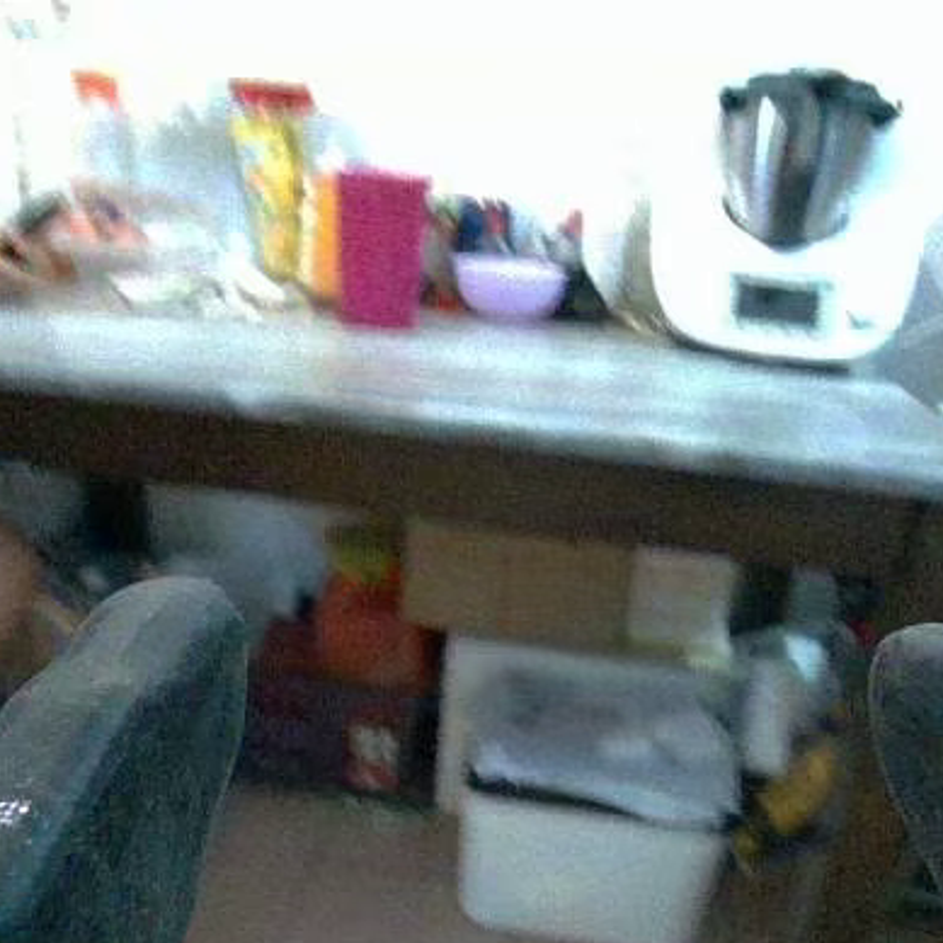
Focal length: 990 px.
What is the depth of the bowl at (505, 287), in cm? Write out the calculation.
True size ~ 12.8 cm
Endpoints: (457, 284), (563, 291)
Size in the image = sqrt((563 - 457)**2 + (291 - 284)**2) = 106 px
Distance = focal length * true size / size in the image = 990 * 12.8 / 106 = 119.5 cm
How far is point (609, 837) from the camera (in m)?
1.128
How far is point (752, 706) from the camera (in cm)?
124.1
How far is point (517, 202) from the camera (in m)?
1.322
